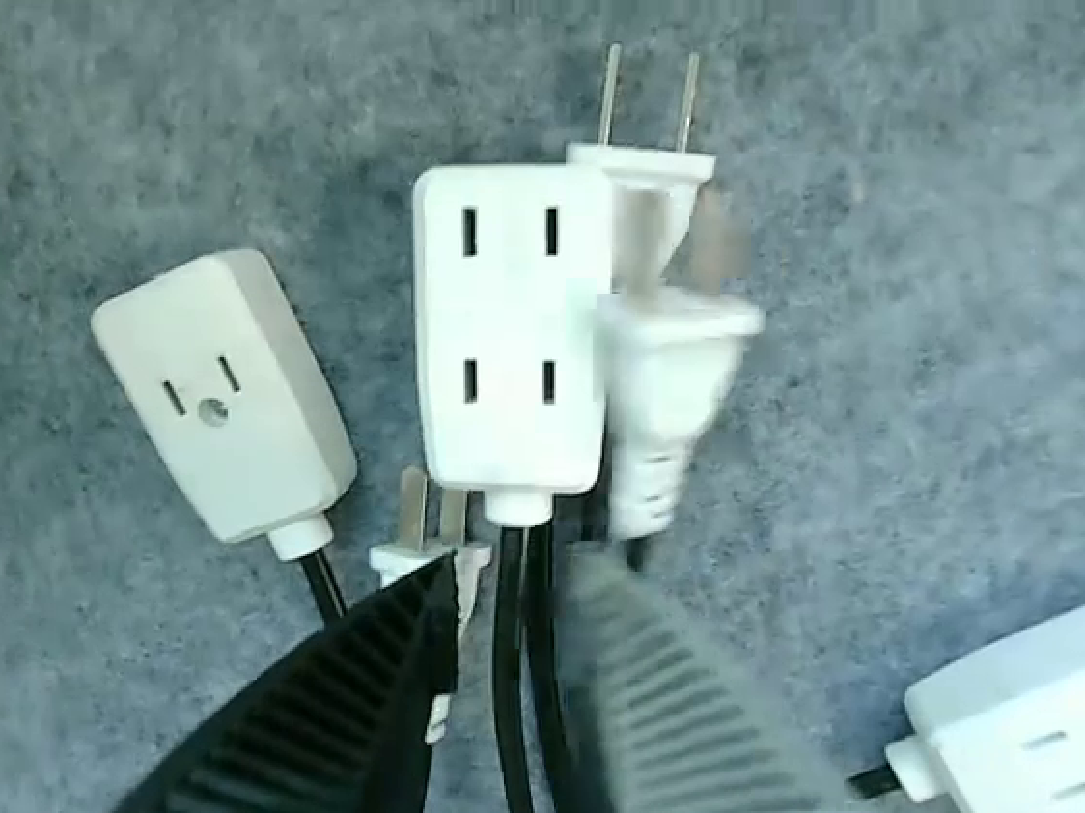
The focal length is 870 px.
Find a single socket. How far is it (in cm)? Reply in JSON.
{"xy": [224, 396], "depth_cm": 15.3}
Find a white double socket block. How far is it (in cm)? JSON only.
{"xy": [489, 329], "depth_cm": 13.5}
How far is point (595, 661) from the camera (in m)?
0.106
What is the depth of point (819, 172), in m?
0.157
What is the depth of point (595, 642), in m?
0.109
